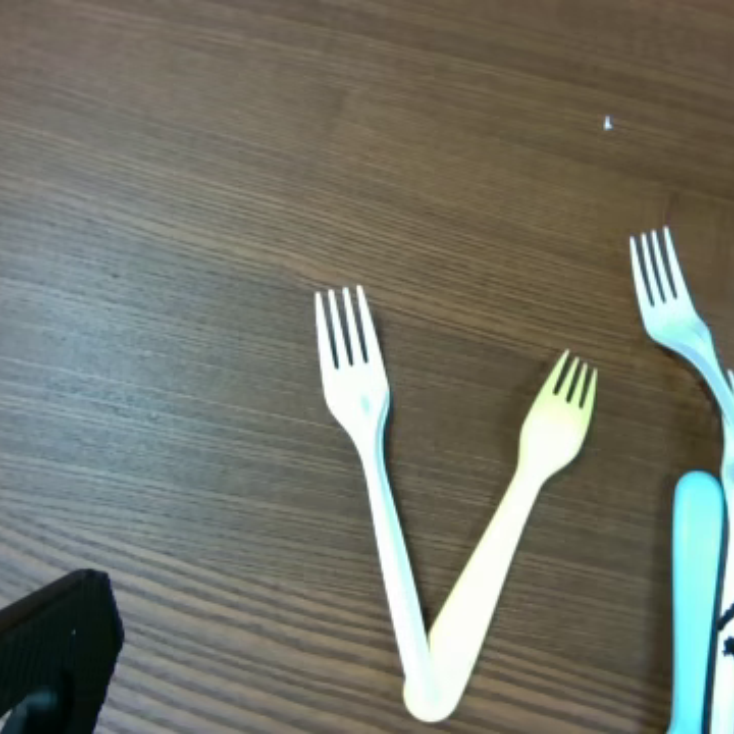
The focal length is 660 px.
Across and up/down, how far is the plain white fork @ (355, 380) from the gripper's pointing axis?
Move the gripper 3.3 cm left and 5.3 cm down.
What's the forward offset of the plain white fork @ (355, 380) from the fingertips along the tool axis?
17.4 cm or so.
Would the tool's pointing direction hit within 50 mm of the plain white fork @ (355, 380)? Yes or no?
no
